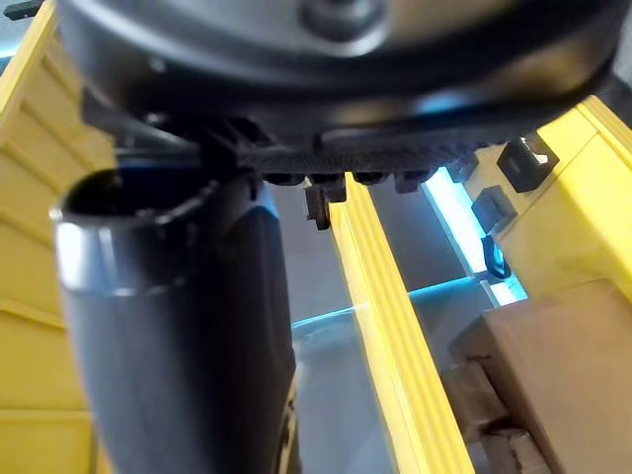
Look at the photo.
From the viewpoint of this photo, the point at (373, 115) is 0.051 m away.
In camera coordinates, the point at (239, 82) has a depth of 0.046 m.
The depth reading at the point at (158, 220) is 0.039 m.
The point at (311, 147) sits 0.062 m from the camera.
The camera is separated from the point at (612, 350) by 0.503 m.
